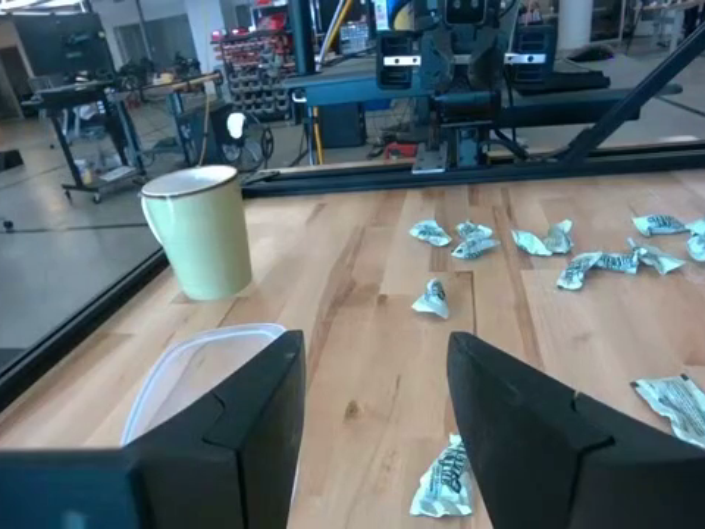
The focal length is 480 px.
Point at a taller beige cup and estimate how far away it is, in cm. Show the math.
Position in the image: (191, 199)
Endpoints: (158, 241), (245, 226)
Span in the image = sqrt((245 - 158)^2 + (241 - 226)^2) = 88 px
Actual span: about 7.2 cm
Distance from the camera = focal length * actual span / span in the image = 480 * 7.2 / 88 = 39.3 cm
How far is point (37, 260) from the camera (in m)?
2.493
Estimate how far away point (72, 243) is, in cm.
261.9
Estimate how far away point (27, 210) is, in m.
3.201
